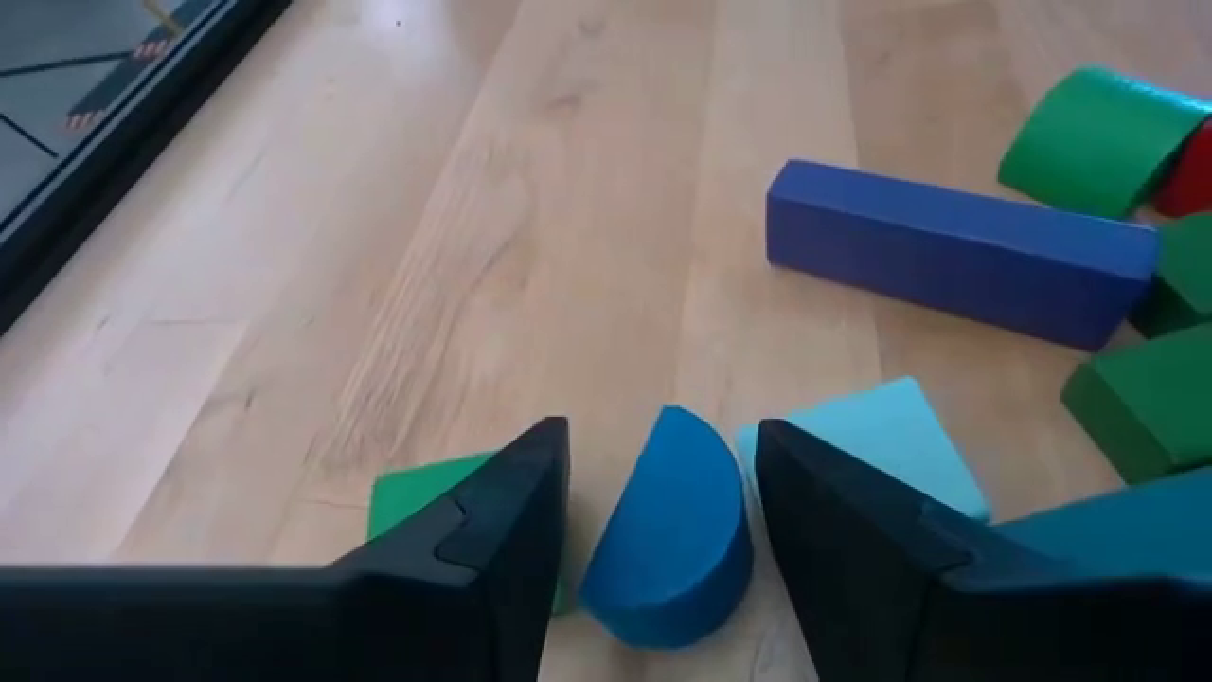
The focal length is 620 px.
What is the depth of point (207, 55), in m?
0.312
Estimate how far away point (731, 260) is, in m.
0.164
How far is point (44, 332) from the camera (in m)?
0.221
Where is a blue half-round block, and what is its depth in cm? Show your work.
Pixel: (663, 531)
Edges: (635, 646), (728, 447)
Size in the image = √((728 − 635)² + (646 − 447)²) = 220 px
Real size ≈ 3.7 cm
Distance from the camera = focal length × real size ÷ size in the image = 620 × 3.7 ÷ 220 = 10.4 cm
